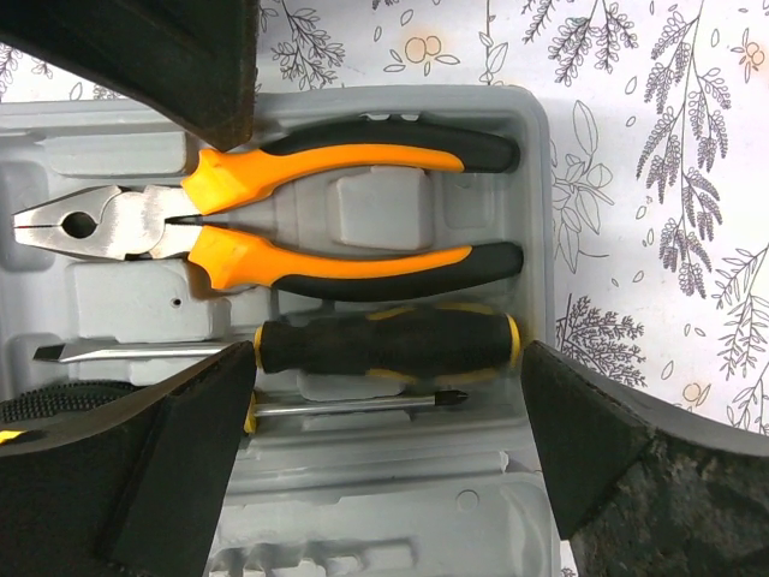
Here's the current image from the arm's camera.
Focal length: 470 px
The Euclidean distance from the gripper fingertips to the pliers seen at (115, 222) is 4 inches.
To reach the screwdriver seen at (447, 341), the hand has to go right.
